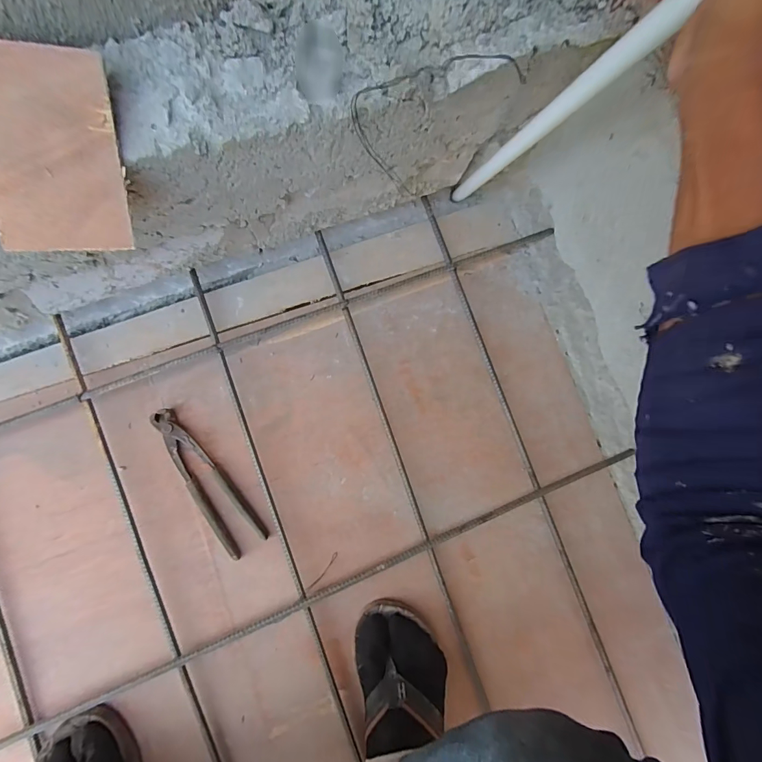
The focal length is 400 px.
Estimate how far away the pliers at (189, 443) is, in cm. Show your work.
Opposite edges: (149, 417), (241, 555)
Physical size across the view ≈ 22.0 cm
Apparent size = √((241 − 149)² + (555 − 417)²) = 166 px
Distance from the camera = focal length × physical size ÷ apparent size = 400 × 22.0 ÷ 166 = 53.0 cm
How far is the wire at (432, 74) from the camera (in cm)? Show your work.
Opposite edges: (509, 54), (390, 181)
Physical size across the view ≈ 18.9 cm
Apparent size = √((509 − 390)² + (181 − 54)²) = 174 px
Distance from the camera = focal length × physical size ÷ apparent size = 400 × 18.9 ÷ 174 = 43.4 cm
